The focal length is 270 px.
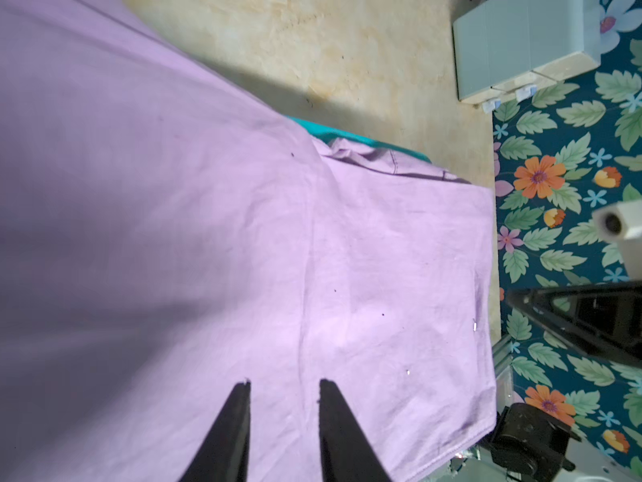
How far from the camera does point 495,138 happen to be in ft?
2.388

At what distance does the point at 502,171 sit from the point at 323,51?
60.0 cm

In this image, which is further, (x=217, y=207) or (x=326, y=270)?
(x=326, y=270)

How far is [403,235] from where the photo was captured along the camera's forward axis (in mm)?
203

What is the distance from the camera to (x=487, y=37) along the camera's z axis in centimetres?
50.8

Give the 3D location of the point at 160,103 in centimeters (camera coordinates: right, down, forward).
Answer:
(-6.5, -5.2, 10.2)

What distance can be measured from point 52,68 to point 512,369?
95.6cm

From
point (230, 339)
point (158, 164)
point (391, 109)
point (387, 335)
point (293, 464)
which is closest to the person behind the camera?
point (158, 164)

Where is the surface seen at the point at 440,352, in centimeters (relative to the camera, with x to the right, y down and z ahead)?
(9.6, 8.5, 23.1)

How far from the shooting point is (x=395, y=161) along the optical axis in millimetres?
195

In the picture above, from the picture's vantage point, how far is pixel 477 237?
0.253m

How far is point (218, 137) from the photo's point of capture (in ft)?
0.374

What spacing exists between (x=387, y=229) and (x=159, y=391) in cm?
15.7

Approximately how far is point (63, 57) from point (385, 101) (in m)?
0.396

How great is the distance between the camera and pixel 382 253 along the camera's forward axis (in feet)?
0.623

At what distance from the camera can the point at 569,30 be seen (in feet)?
1.437

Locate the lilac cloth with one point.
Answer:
(208,250)

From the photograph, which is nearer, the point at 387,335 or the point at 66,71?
the point at 66,71
